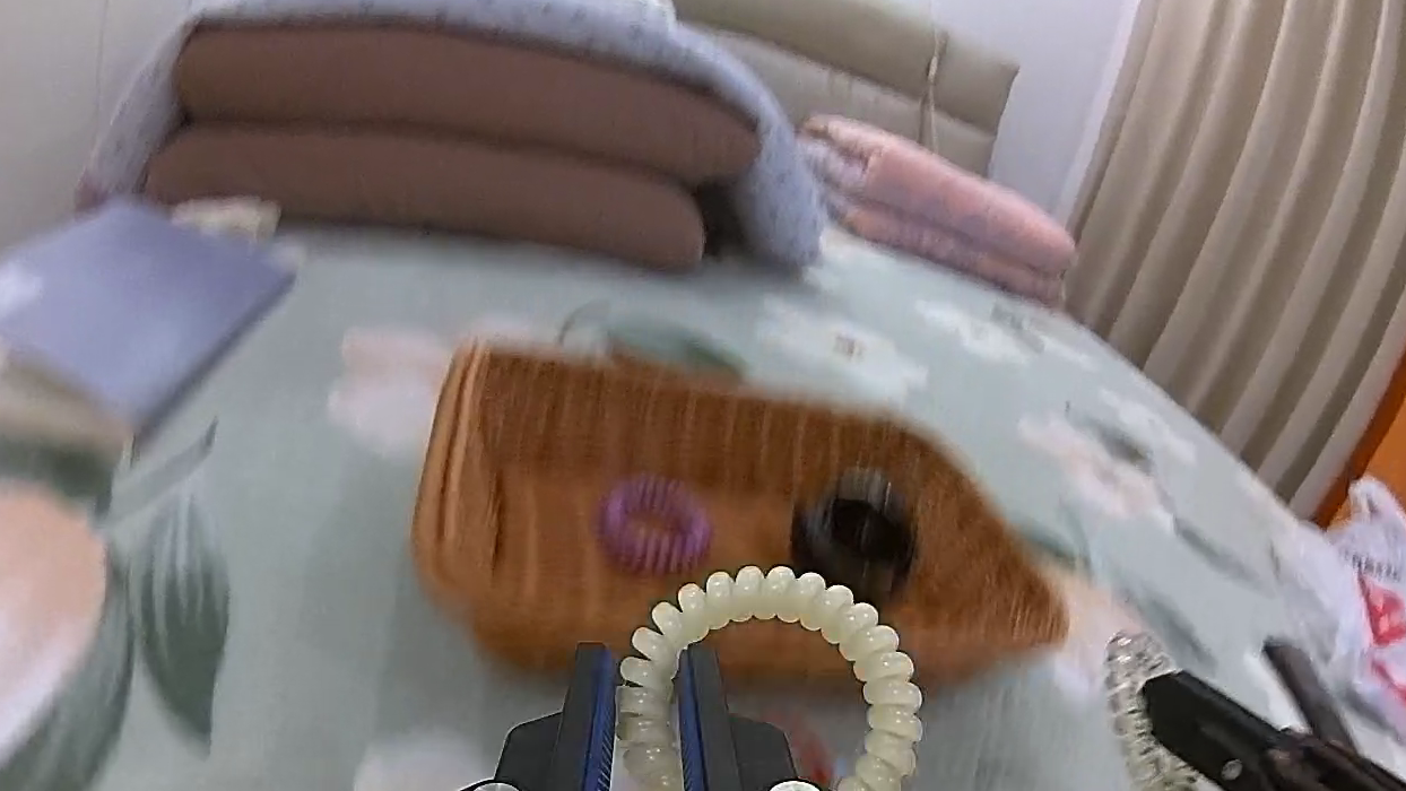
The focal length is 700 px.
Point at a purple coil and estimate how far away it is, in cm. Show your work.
Location: (652, 521)
Endpoints: (596, 525), (711, 525)
Apparent size = 711 - 596 = 115 px
Physical size ≈ 5.2 cm
Depth = focal length · physical size / apparent size = 700 · 5.2 / 115 = 31.7 cm
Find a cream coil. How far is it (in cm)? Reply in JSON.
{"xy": [876, 671], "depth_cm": 12.7}
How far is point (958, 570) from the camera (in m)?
0.34
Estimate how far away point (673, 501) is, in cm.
32.9
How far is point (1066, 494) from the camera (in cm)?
54.1
